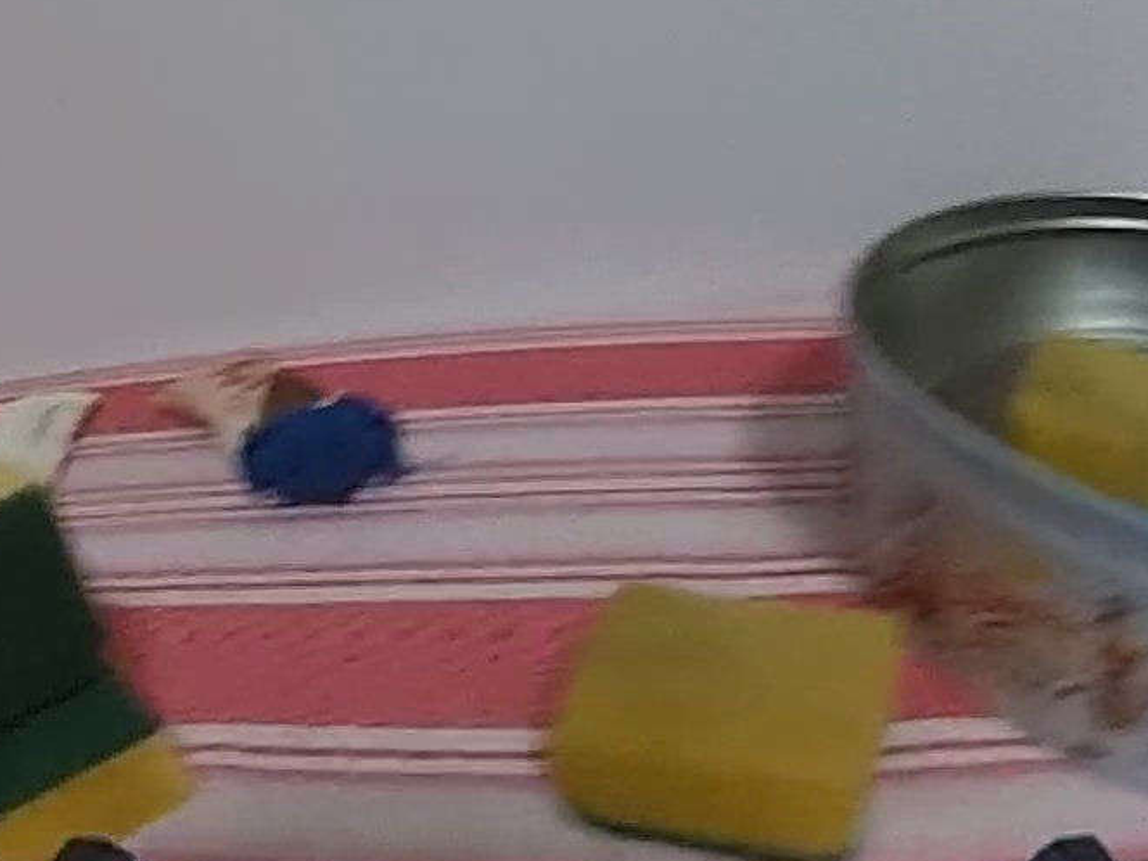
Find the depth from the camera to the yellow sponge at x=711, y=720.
20.6 cm

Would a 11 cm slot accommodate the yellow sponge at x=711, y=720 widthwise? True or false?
True

